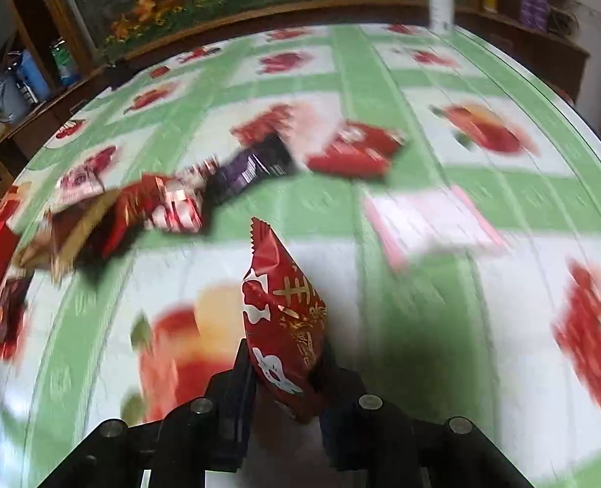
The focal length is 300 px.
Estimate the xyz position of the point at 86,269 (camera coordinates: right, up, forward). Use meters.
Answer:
(-0.156, -0.016, 0.181)

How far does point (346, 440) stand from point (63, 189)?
31.2 cm

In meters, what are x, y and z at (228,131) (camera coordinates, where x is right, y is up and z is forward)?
(-0.064, 0.104, 0.257)

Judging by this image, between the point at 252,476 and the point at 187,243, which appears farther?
the point at 187,243

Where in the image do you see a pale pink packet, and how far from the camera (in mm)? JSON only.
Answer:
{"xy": [427, 226], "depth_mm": 137}

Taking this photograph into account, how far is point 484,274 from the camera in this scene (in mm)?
135

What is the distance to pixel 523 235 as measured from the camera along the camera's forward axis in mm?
145

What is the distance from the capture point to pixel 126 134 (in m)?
0.31

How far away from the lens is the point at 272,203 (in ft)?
0.62

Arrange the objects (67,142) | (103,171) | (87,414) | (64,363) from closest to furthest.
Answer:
(87,414) < (64,363) < (103,171) < (67,142)

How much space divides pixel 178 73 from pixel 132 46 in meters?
0.99

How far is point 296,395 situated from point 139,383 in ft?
0.29

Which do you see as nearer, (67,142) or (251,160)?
(251,160)

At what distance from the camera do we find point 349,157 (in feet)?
0.58

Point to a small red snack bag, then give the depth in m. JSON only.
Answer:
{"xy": [282, 310], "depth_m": 0.095}

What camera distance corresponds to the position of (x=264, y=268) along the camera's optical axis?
0.10 meters

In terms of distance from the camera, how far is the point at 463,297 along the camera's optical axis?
131 mm

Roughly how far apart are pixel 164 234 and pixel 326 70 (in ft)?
0.90

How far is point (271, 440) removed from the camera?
0.10m
